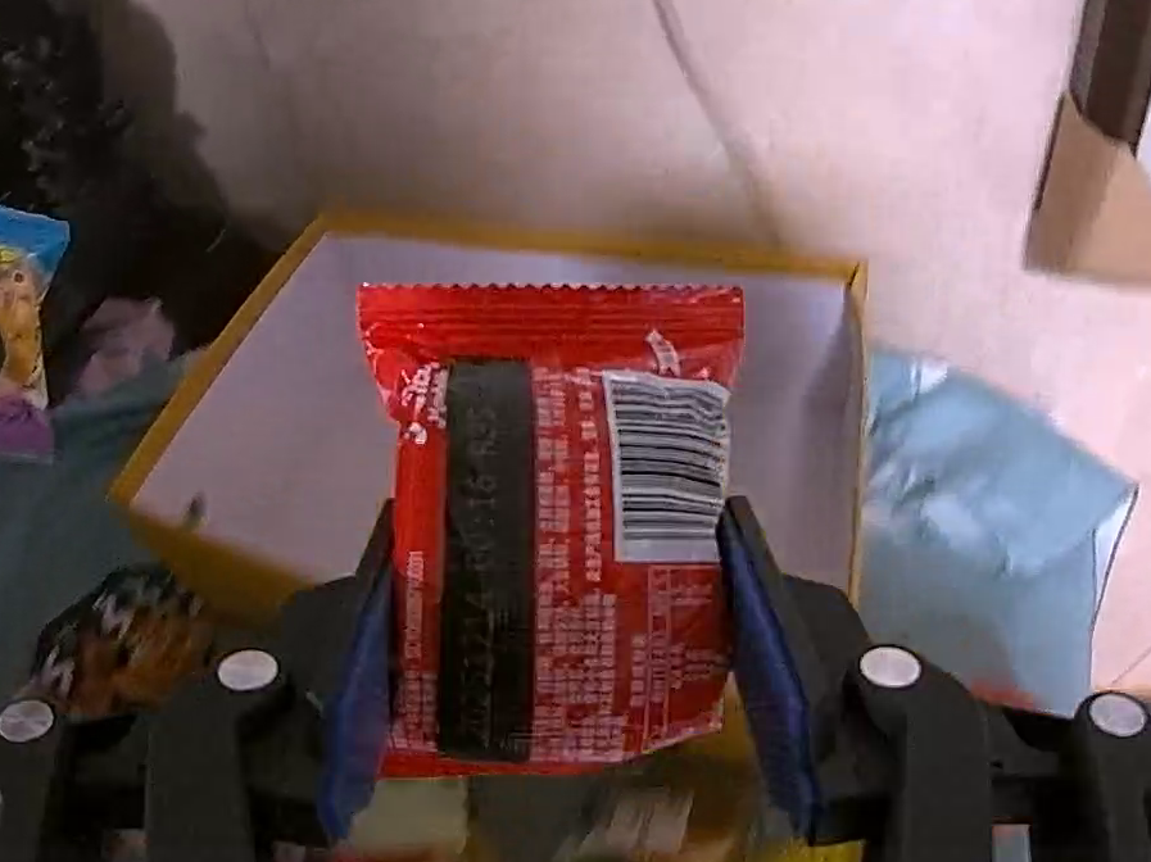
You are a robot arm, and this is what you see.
which direction does the cardboard box at 263,475 need to be dragged to reach the red snack bag at 563,445, right or left? Answer: Right
Is the width of the red snack bag at 563,445 over 0.1 m? (Y/N) Answer: N
Answer farther or closer: relative to the camera, which way must the red snack bag at 563,445 move to reach the cardboard box at 263,475? Answer: Farther
